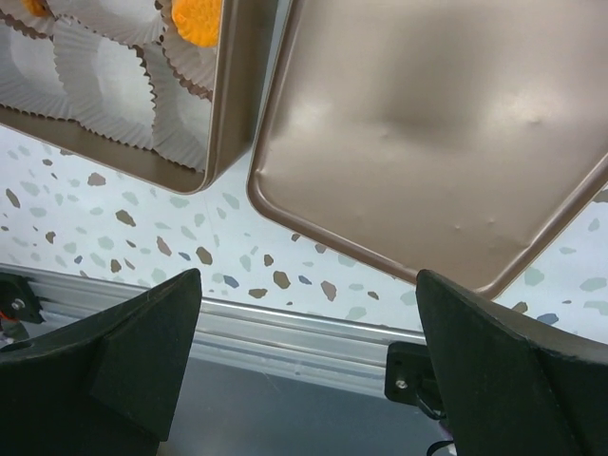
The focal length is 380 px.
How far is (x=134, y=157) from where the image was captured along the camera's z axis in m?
0.235

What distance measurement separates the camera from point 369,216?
0.256 metres

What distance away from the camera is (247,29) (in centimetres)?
17.6

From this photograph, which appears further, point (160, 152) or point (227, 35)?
point (160, 152)

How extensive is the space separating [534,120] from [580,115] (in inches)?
0.83

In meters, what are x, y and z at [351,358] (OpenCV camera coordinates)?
(0.036, 0.113, 0.338)

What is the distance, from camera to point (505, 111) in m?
0.197

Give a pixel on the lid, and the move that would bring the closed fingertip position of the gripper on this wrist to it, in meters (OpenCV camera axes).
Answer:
(437, 123), offset (0.073, -0.080, 0.061)

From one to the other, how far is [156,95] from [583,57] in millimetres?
225

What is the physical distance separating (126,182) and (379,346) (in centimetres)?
25.1

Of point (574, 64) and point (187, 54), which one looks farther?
point (187, 54)

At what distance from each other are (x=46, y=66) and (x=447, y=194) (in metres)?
0.289

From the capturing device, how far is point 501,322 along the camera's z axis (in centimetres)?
8.9

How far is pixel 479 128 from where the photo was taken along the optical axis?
20.6 cm

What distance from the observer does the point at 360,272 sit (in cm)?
28.4

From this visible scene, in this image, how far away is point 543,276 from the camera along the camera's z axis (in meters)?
0.244

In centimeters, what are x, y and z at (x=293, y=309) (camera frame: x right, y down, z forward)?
(-1.6, 6.6, 32.8)

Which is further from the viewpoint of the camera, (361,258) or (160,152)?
(361,258)
